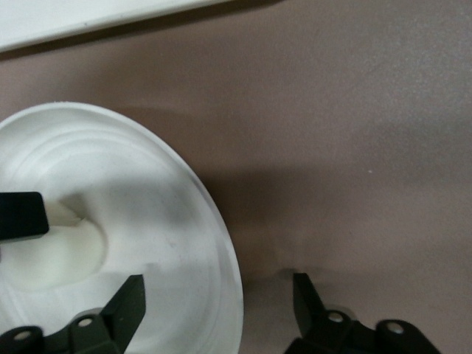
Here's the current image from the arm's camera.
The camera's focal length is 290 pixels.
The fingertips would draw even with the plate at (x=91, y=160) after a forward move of 1.8 cm.
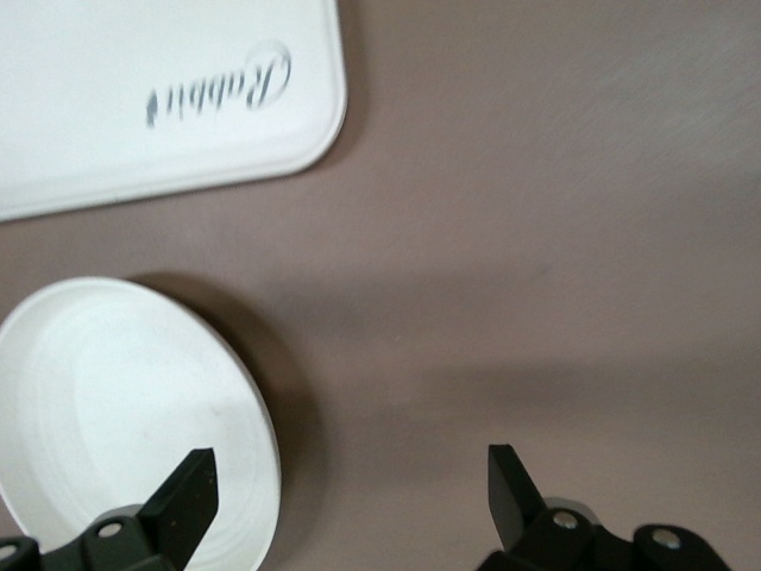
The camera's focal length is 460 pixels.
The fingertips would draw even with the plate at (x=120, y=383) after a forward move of 11.0 cm.
